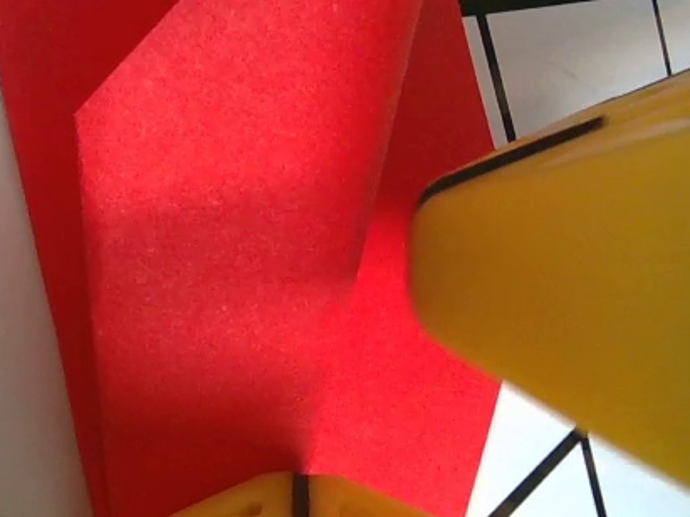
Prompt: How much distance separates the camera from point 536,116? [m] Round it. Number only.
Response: 0.16

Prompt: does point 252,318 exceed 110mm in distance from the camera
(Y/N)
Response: N

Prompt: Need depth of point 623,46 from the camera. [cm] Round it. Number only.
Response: 20

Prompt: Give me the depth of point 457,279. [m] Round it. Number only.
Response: 0.07

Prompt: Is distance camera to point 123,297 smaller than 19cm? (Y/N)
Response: Y

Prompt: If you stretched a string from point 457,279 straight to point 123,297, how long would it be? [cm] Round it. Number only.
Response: 4

